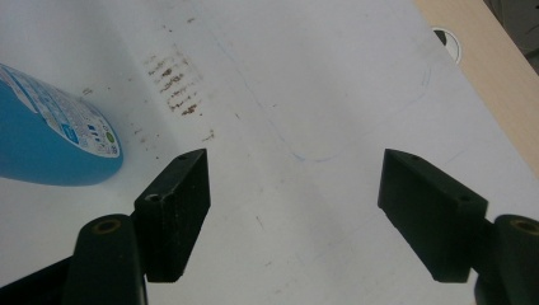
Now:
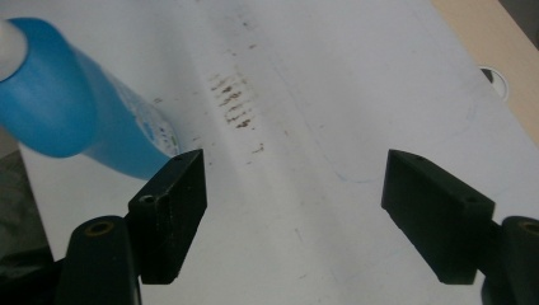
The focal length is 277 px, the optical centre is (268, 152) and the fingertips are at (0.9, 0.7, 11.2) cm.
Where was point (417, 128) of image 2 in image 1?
[372, 99]
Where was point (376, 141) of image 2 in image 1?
[332, 116]
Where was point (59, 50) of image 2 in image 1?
out of view
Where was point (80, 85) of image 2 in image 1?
out of view
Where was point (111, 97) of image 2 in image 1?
[6, 100]
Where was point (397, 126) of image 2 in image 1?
[352, 98]
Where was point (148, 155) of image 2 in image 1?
[75, 160]
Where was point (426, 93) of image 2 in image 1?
[380, 60]
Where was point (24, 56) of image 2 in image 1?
out of view
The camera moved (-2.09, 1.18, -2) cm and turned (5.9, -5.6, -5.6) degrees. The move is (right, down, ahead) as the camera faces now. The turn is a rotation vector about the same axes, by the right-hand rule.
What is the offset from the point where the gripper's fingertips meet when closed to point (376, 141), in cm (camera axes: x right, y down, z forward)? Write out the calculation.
In image 1: (332, 116)
Lens distortion: small, but the shift is too small to rely on once the turn is undone
Depth ~ 29.6 cm
Right of the camera = (x - centre x) * depth / focal length = (376 - 268) * 29.6 / 277 = 11.5 cm
Down from the camera = (y - centre y) * depth / focal length = (141 - 152) * 29.6 / 277 = -1.2 cm
From the fingertips = (right, down, depth) - fingertips = (11.5, -1.2, 29.6) - (0.9, 0.7, 11.2) = (10.6, -1.9, 18.4) cm
Between the fingers? no
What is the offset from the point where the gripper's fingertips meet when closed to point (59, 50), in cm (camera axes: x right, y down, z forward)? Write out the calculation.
In image 1: out of view, so can't triangulate
Depth ~ 14.7 cm
Right of the camera ~ -11.3 cm
Down from the camera ~ -5.5 cm
From the fingertips = (right, down, depth) - fingertips = (-11.3, -5.5, 14.7) - (0.9, 0.7, 11.2) = (-12.2, -6.2, 3.5) cm
Between the fingers? no
